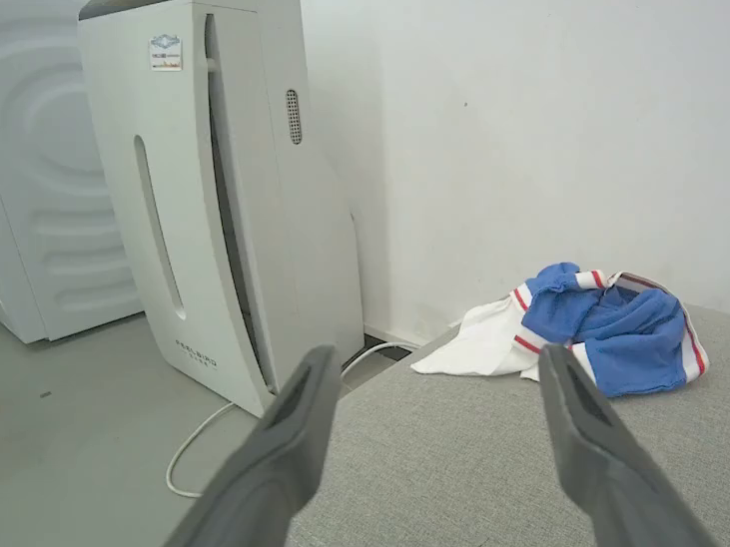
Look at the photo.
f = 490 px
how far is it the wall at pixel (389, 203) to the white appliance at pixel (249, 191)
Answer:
I get 32.8 centimetres.
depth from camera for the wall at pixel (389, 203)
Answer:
About 106.9 centimetres.
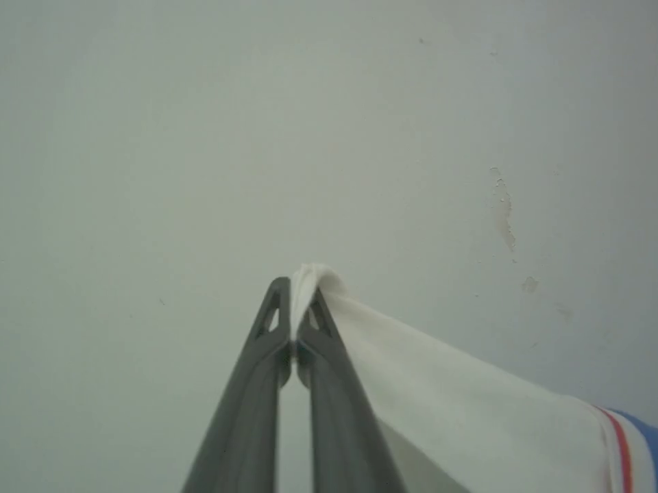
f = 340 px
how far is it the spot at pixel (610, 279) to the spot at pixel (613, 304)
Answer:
I get 2.6 centimetres.
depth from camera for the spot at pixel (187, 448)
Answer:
About 32.0 centimetres.
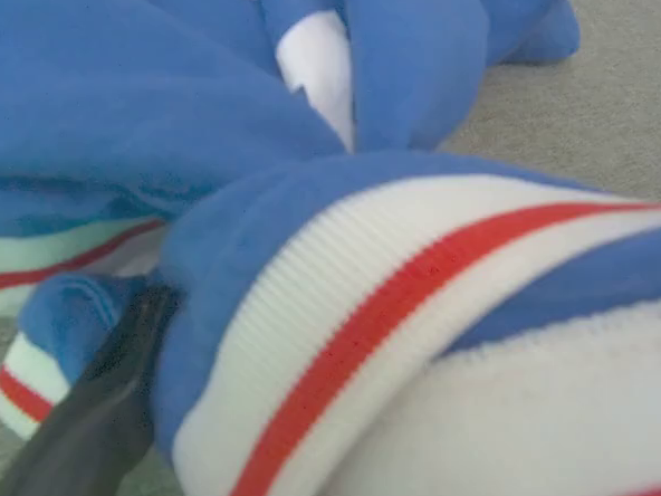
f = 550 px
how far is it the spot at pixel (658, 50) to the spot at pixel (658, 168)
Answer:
I get 9.6 centimetres.
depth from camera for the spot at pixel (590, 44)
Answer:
About 24.8 centimetres.
